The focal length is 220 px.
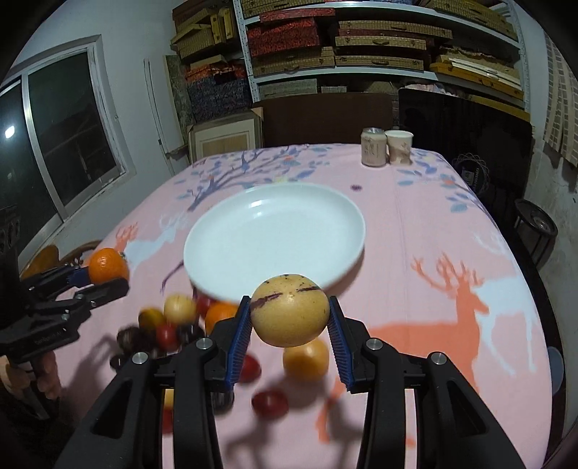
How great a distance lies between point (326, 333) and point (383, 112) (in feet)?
4.36

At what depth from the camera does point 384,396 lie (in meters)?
0.05

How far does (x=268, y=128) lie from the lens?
4.373 ft

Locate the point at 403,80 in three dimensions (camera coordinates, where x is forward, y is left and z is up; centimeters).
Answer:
(95.1, -69.5, 101.6)

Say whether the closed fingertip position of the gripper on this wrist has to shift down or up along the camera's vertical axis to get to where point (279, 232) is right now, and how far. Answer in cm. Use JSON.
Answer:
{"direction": "up", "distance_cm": 5.7}

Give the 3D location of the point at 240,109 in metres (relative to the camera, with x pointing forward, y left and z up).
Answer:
(1.380, 0.365, 1.006)

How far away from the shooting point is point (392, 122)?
1077 mm

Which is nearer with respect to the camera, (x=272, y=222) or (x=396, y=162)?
(x=272, y=222)

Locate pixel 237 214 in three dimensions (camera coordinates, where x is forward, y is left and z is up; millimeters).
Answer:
(383, 93, 56)

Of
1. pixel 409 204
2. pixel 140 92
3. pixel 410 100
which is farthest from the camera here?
pixel 140 92

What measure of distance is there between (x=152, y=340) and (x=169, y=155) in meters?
1.66

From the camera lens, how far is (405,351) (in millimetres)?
178

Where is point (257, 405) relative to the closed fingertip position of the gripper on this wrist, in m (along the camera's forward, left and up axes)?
(0.015, 0.028, -0.092)

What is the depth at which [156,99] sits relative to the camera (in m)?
1.14

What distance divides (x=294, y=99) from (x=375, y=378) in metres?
1.48

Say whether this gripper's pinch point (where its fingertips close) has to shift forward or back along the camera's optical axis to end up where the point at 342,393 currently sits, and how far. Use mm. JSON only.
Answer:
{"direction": "forward", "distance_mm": 32}

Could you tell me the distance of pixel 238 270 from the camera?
28.9 centimetres

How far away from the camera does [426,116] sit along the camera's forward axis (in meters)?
0.91

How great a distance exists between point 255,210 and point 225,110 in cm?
147.9

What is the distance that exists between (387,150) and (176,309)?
57.5 centimetres

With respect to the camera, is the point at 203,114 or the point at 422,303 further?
the point at 203,114

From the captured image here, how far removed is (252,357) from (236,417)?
64 mm

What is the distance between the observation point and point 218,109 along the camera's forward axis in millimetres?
1425

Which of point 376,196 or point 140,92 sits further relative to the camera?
point 140,92

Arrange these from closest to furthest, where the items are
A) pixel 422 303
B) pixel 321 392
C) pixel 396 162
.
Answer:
pixel 321 392 → pixel 422 303 → pixel 396 162

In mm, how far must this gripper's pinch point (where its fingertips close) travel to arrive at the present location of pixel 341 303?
124

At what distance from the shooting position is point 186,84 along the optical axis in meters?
1.32
